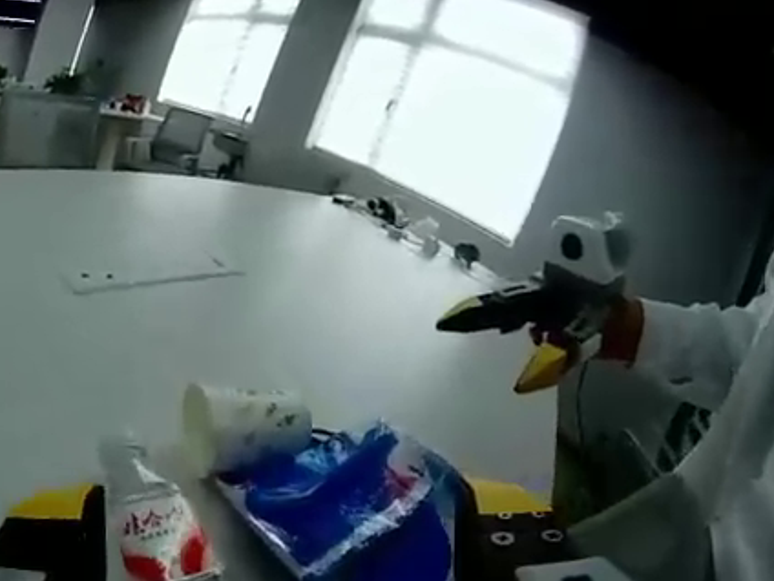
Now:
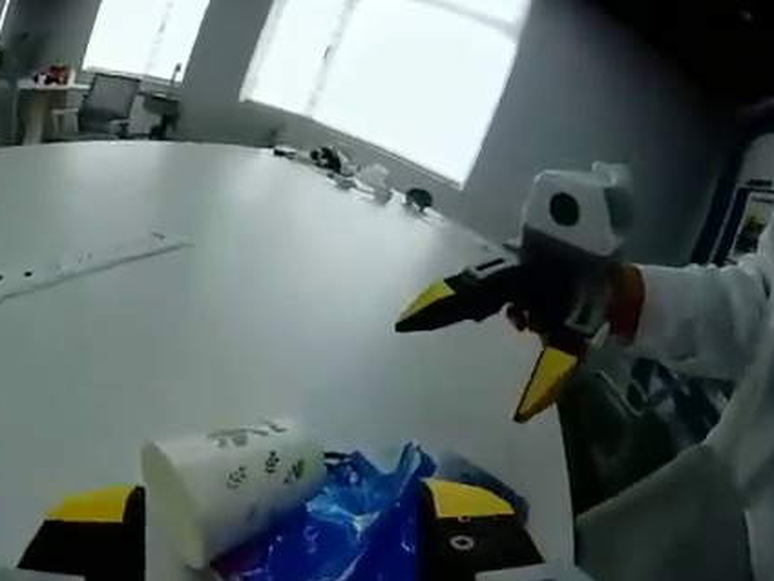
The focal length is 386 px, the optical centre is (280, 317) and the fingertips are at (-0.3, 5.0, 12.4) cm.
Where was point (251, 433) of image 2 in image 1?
[261, 391]
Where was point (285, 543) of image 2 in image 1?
[272, 473]
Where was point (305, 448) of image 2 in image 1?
[299, 408]
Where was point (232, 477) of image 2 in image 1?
[241, 411]
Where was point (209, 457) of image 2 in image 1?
[229, 395]
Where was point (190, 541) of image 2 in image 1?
[205, 451]
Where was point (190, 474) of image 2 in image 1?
[215, 402]
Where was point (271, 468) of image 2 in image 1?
[269, 413]
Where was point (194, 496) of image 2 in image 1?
[213, 417]
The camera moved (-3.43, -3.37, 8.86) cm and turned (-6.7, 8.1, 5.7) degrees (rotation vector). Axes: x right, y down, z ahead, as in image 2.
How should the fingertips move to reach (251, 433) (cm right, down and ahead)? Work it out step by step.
In image 1: (261, 391)
Lens distortion: small
Corrected for the turn = (261, 391) rotated by (6.7, -8.1, -5.7) degrees = (212, 350)
Disparity in y = 350 - 433 = -83 px
Pixels from centre = 350 - 317 = 33 px
Depth = (focal length × move down - pixels from centre × move ahead) / disparity = (386 × (-3.37) - 33 × 8.86) / (-83) = (-1300.82 - 292.38) / (-83) = -1593.2 / (-83) = 19.2 cm
Right of the camera ≈ -1.5 cm
Down from the camera ≈ 6.0 cm
Offset = (right, down, depth) - fingertips = (-1.5, 6.0, 19.2) - (-0.3, 5.0, 12.4) = (-1.2, 1.0, 6.8) cm
Between the fingers? no
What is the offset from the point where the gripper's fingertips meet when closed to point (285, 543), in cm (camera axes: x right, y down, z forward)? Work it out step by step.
In image 1: (272, 473)
Lens distortion: too large to triangulate
Depth ≈ 16.9 cm
Right of the camera ≈ 0.3 cm
Down from the camera ≈ 11.3 cm
Offset = (right, down, depth) - fingertips = (0.3, 11.3, 16.9) - (-0.3, 5.0, 12.4) = (0.6, 6.3, 4.5) cm
Between the fingers? no
